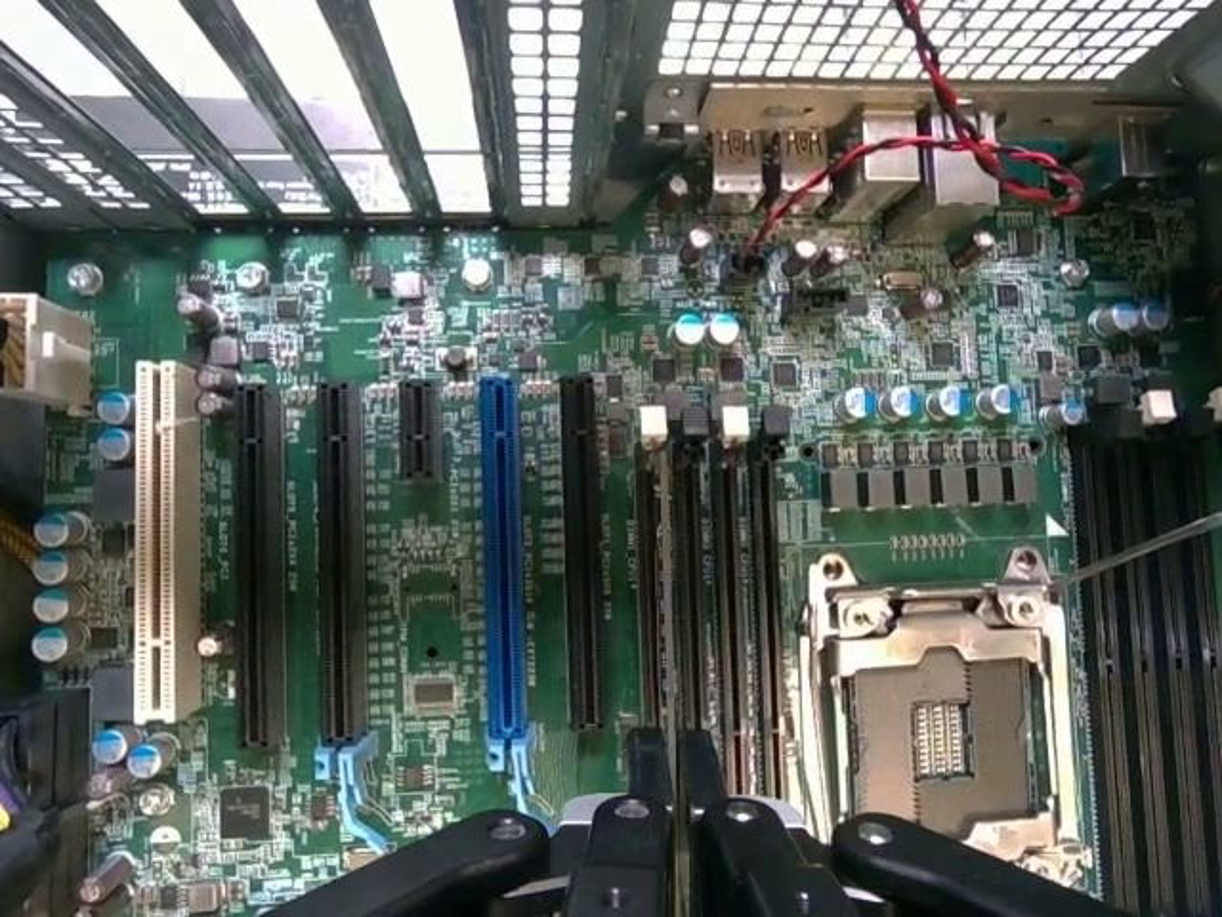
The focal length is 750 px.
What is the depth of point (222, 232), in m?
0.197
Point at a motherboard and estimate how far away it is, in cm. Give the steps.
Pixel: (455, 507)
Opposite edges: (44, 570), (1073, 542)
Size in the image = √((1073 - 44)² + (570 - 542)²) = 1029 px
Physical size ≈ 26.9 cm
Depth = focal length × physical size / size in the image = 750 × 26.9 / 1029 = 19.6 cm
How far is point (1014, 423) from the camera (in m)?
0.211
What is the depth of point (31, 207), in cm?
17.9
